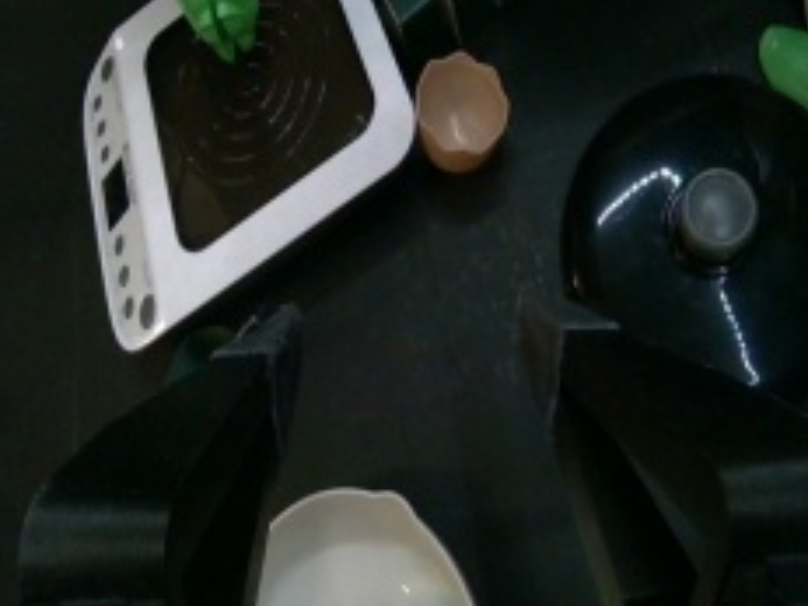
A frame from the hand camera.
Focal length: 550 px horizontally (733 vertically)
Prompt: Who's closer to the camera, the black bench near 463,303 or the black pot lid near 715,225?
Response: the black pot lid

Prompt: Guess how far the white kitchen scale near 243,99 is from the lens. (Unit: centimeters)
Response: approximately 28.7 cm

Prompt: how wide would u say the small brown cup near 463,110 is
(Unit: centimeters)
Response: approximately 4.2 cm

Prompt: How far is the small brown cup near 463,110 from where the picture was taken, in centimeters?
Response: approximately 26.2 cm

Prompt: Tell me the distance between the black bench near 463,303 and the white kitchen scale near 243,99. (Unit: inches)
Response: approximately 5.4 in

